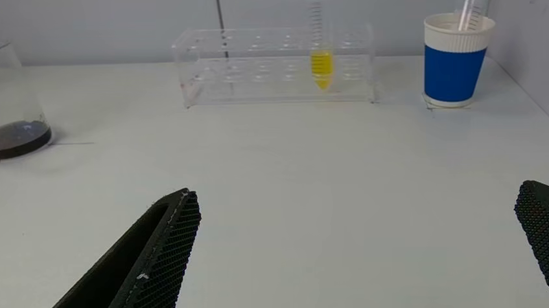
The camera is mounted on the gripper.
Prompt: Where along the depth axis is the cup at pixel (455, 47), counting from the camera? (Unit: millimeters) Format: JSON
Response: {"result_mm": 450}

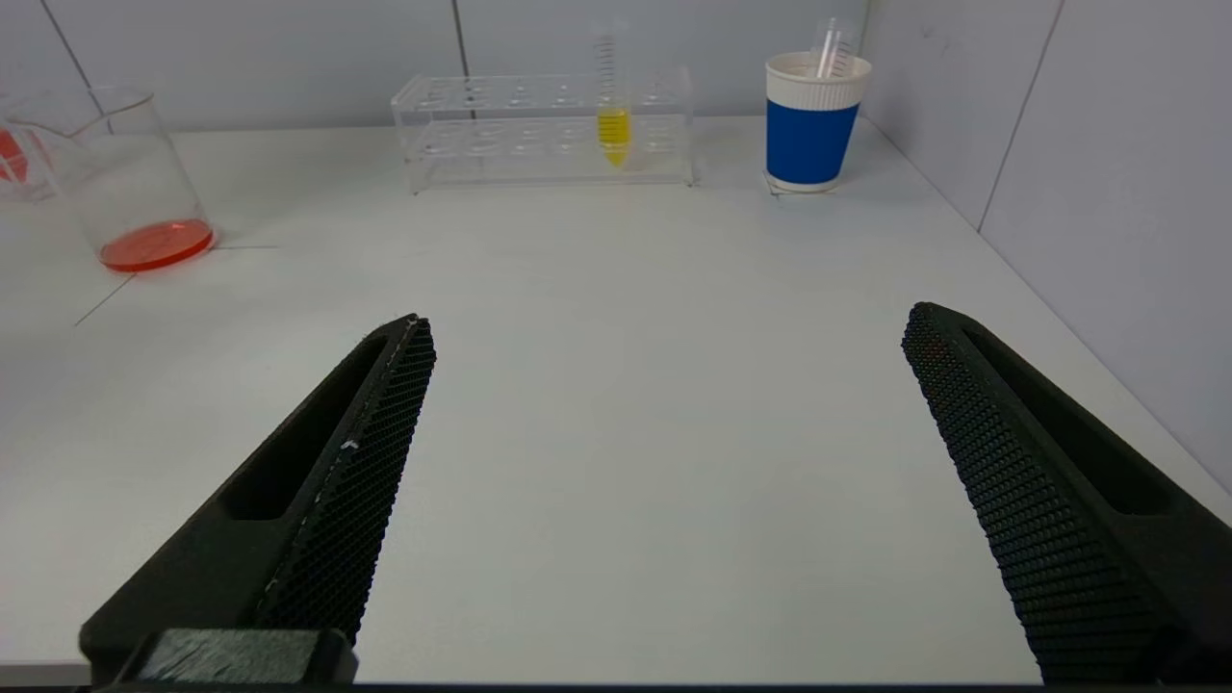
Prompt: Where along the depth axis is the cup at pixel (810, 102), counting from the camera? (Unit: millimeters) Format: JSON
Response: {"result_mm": 451}

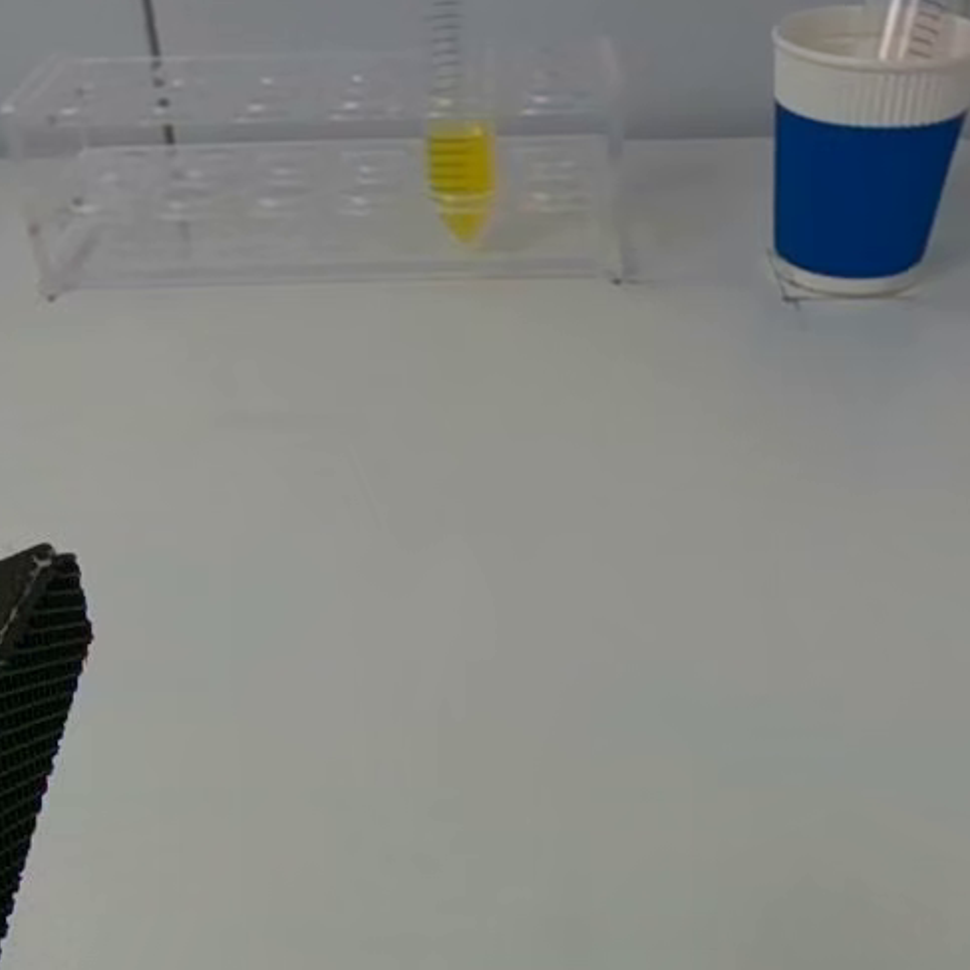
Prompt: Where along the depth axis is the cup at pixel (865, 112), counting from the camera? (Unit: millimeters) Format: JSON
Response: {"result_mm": 452}

